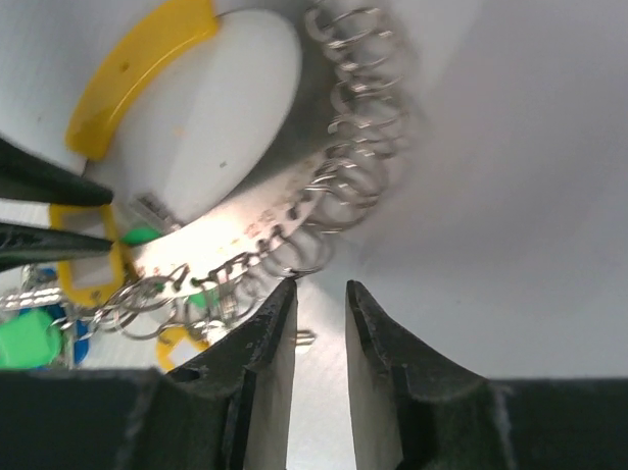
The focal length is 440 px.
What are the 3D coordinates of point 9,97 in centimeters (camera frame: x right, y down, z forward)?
(-12.3, -5.6, 17.9)

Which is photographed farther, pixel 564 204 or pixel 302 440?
pixel 302 440

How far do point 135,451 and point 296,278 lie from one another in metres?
0.132

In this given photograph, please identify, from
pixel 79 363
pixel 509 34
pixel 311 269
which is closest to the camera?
pixel 509 34

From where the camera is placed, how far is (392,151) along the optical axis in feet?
0.478

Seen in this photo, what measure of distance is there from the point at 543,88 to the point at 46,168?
156mm

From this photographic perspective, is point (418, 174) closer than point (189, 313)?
Yes

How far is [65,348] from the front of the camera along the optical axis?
0.598 feet

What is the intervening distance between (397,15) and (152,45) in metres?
0.087

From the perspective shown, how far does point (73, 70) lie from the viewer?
0.170 meters

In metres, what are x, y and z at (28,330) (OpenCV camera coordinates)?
(-0.115, 0.039, 0.178)

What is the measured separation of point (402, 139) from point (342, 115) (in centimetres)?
2.2

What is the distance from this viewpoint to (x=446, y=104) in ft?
0.457

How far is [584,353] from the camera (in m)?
0.142

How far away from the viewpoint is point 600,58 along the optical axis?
126mm

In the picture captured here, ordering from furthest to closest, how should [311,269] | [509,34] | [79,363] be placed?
[79,363], [311,269], [509,34]

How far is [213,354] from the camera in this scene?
0.085 meters

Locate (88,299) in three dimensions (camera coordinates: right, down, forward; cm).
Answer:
(-8.5, 2.4, 16.7)

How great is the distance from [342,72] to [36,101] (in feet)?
0.407

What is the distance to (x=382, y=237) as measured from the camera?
0.152 m

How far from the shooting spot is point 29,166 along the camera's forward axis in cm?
13.3
